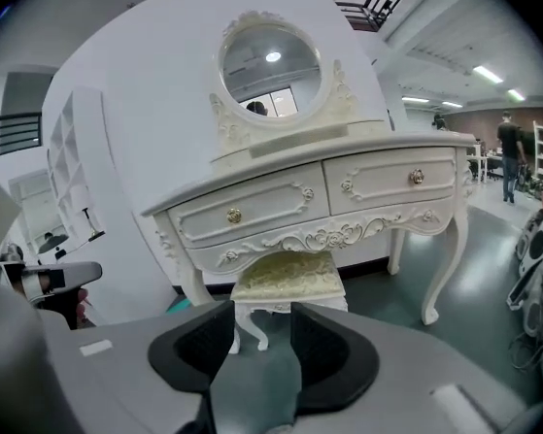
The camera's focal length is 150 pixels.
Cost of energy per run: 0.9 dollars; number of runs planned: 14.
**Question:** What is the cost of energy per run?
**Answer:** The cost of energy per run is 0.9 dollars.

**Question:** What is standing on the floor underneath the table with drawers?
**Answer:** A stool with a patterned seat.

**Question:** Depth to the stool at <288, 274>, please. Answer in centimeters. Roughly is fine.
**Answer:** 43

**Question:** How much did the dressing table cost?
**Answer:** I can't tell its price from the photo.

**Question:** Say the depth of the dressing table at <311, 205>. Answer in centimeters. Roughly is fine.
**Answer:** 31

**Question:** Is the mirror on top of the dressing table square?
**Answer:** No, that mirror is rounded, not square.

**Question:** Depth of the point at <336, 229> from the viewer? Answer in centimeters. Roughly is fine.
**Answer:** 31

